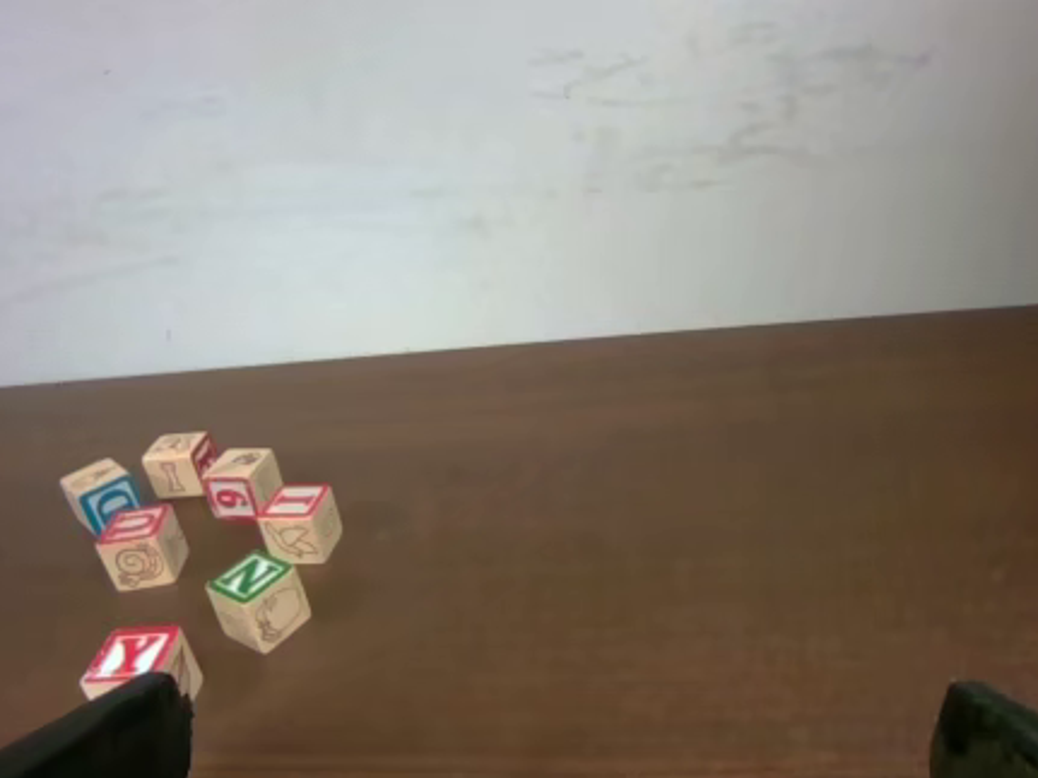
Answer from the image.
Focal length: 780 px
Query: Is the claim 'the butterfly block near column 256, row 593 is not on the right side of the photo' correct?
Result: yes
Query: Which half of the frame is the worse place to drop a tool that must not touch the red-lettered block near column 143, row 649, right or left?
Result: left
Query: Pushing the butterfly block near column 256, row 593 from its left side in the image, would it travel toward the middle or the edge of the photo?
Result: the middle
